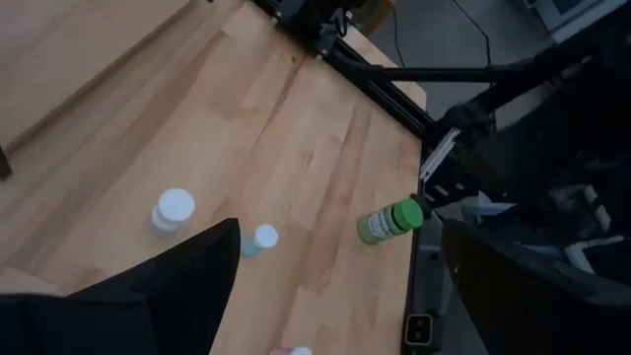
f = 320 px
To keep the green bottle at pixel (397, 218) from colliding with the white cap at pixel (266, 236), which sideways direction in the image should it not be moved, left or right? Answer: left
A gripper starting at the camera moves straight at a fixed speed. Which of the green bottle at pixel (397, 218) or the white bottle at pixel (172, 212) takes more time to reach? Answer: the green bottle
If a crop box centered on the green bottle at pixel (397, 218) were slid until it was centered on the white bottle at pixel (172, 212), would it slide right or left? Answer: left
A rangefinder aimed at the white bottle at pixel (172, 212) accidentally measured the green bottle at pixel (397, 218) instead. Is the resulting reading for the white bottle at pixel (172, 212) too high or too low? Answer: too high
